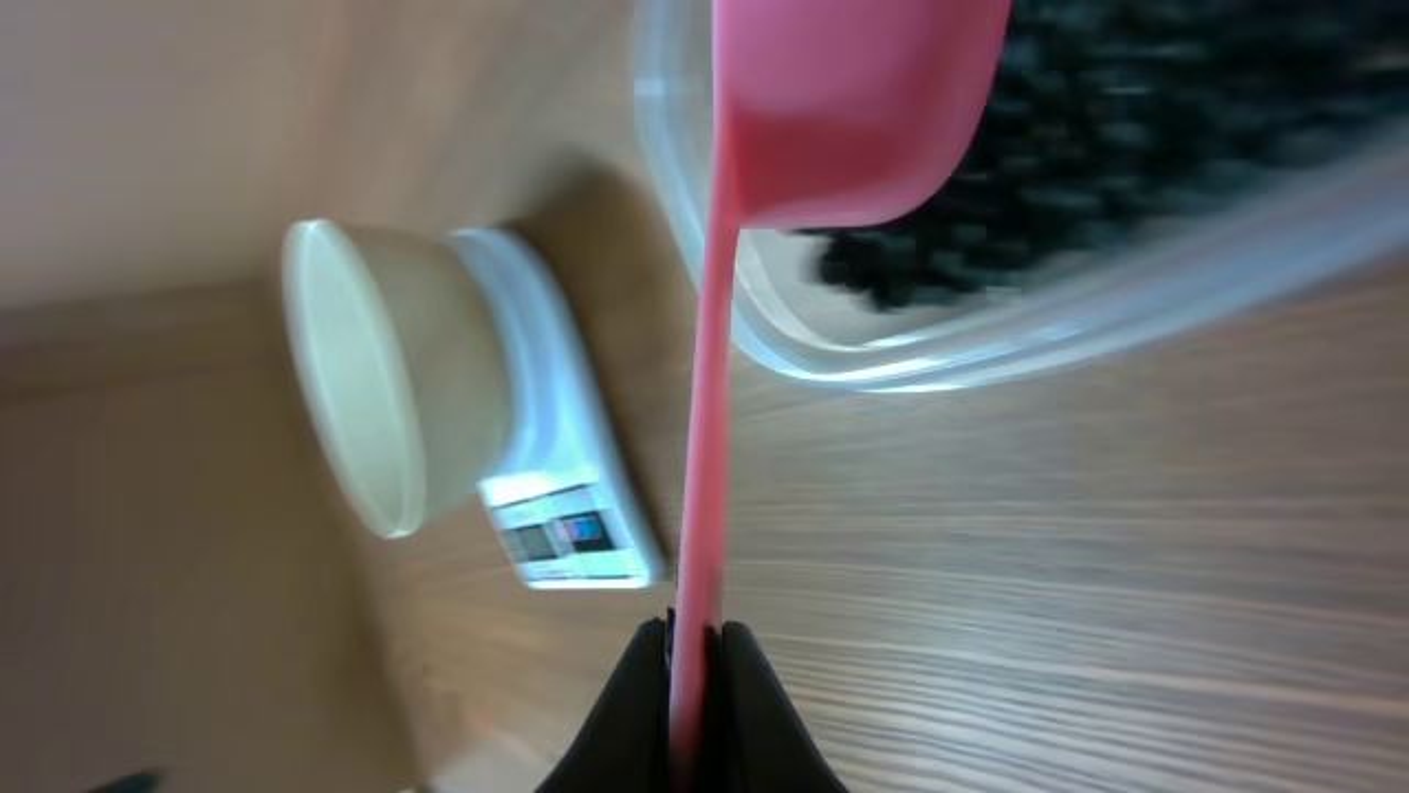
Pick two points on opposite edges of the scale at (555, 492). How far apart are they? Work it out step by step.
Actual size ≈ 21.0 cm
Edges: (461, 232), (593, 587)
Size in the image = sqrt((593 - 461)^2 + (587 - 232)^2) = 379 px
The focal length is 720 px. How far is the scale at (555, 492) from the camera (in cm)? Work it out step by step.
Depth = focal length * actual size / size in the image = 720 * 21.0 / 379 = 39.9 cm
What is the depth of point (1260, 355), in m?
0.160
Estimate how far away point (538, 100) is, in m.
0.352
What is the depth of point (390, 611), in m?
0.923
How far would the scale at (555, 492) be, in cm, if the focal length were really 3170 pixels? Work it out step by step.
Depth = focal length * actual size / size in the image = 3170 * 21.0 / 379 = 175.6 cm
